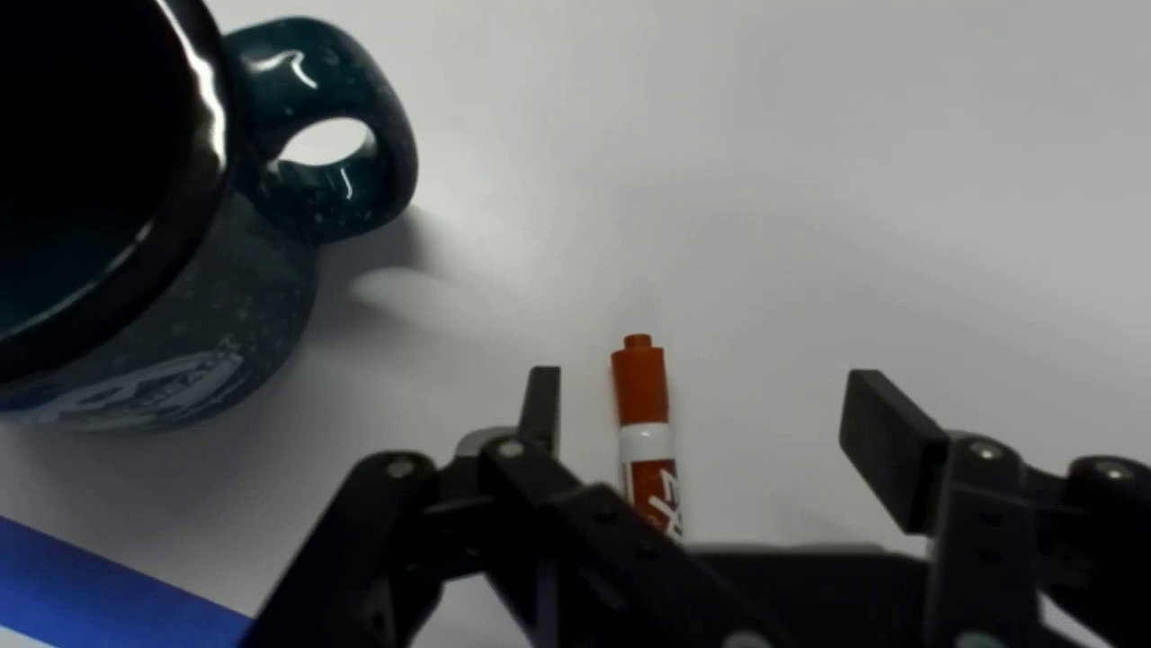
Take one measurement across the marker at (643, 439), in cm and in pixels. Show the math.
Real span ≈ 1.6 cm
Opposite edges: (620, 442), (672, 436)
Apparent span = √((672 - 620)² + (442 - 436)²) = 52 px
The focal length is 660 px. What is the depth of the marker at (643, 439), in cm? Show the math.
Depth = focal length × real span / apparent span = 660 × 1.6 / 52 = 20.3 cm
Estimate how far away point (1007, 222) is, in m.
0.255
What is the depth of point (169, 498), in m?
0.190
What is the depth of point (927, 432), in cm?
12.8
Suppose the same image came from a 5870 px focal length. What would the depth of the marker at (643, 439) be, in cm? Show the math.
Depth = focal length × real span / apparent span = 5870 × 1.6 / 52 = 180.6 cm
